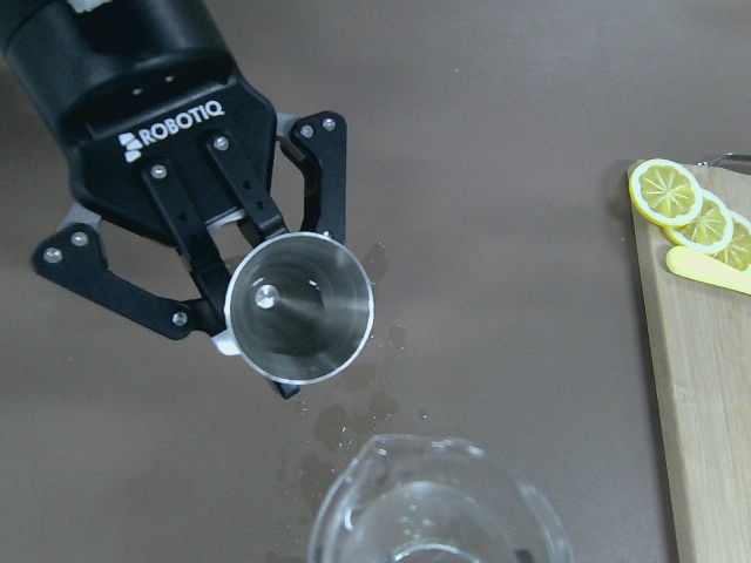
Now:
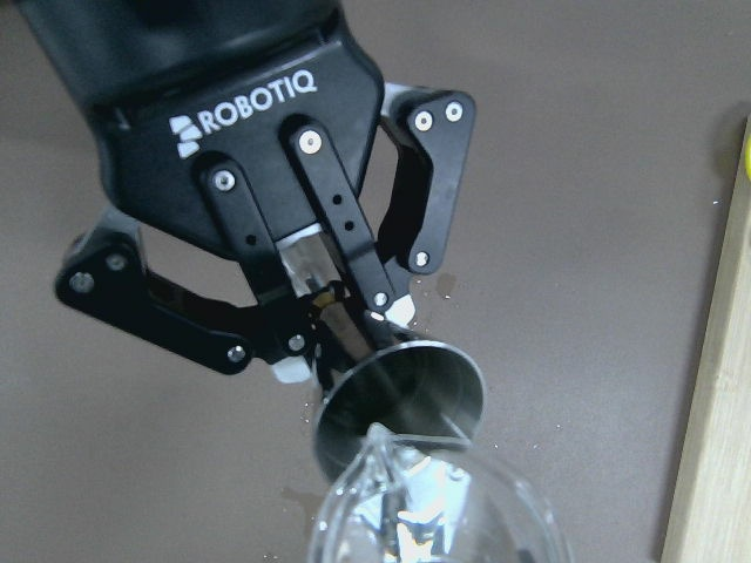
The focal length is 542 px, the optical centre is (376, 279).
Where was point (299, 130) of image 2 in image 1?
[212, 136]
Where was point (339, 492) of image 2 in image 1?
moved
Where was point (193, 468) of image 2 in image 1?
[172, 543]
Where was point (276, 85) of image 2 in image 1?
[194, 110]
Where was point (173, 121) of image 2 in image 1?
[121, 136]
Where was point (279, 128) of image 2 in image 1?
[198, 139]
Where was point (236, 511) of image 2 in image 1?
out of view
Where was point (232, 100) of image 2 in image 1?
[163, 121]
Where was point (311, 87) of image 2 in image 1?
[220, 112]
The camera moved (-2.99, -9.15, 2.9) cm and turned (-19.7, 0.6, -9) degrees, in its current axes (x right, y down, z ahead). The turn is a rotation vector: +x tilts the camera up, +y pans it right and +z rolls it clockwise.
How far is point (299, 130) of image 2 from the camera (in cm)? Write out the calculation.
In image 1: (212, 136)
Lens distortion: small
Corrected for the turn = (212, 136) rotated by (19.7, -0.6, 9) degrees = (221, -125)
Parallax in y = -125 − 130 = -255 px
Pixels from centre = -125 − 279 = -404 px
Depth = (focal length × move down − pixels from centre × move ahead) / parallax = (542 × (-9.15) − (-404) × 2.9) / (-255) = (-4959.3 − (-1171.6)) / (-255) = -3787.7 / (-255) = 14.9 cm
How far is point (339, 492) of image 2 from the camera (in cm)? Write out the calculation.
In image 1: it moved, so can't triangulate
Depth ≈ 12.3 cm
